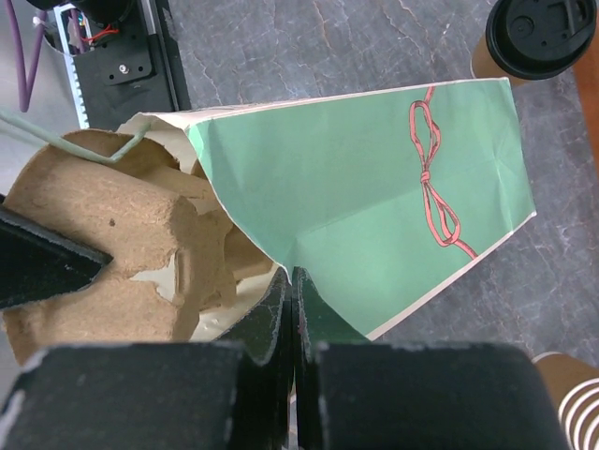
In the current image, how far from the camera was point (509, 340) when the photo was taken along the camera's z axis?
1.431ft

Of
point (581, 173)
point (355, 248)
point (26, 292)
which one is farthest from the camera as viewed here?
point (581, 173)

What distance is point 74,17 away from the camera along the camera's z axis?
0.471m

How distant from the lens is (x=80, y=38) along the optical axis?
471 millimetres

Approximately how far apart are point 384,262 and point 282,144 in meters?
0.085

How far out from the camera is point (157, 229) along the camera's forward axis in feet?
0.422

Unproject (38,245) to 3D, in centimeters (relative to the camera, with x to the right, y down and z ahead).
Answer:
(-8.1, 0.6, 11.3)

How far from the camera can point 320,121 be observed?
0.170m

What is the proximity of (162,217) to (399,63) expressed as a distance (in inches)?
15.45

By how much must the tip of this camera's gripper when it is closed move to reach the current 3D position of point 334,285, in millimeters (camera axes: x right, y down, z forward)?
(19, 7, 21)

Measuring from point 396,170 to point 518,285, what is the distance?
323 millimetres

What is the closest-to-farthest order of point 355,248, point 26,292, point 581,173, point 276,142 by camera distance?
point 26,292 < point 276,142 < point 355,248 < point 581,173

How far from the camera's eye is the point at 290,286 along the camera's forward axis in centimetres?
12.3

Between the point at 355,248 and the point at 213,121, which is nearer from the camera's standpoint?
the point at 213,121

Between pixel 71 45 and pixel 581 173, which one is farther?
pixel 71 45

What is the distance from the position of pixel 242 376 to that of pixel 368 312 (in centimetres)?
15.2

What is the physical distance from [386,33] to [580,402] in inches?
16.87

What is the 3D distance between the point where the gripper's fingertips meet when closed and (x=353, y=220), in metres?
0.050

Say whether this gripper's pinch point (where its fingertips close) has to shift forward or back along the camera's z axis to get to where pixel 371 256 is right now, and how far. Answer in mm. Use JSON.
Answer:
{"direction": "forward", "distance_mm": 39}

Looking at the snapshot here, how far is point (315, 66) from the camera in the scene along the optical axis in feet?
1.443

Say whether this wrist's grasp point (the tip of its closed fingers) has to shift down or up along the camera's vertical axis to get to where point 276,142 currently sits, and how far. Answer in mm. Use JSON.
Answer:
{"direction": "up", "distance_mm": 55}

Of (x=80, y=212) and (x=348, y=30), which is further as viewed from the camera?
(x=348, y=30)

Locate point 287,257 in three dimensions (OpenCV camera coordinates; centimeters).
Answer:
(-0.4, 1.3, 15.3)

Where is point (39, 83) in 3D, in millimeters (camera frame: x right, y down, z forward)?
(-342, -188, 480)

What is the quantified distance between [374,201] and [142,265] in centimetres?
11.8

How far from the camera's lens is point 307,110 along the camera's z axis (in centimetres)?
16.5

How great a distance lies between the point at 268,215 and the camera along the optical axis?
14.6 centimetres
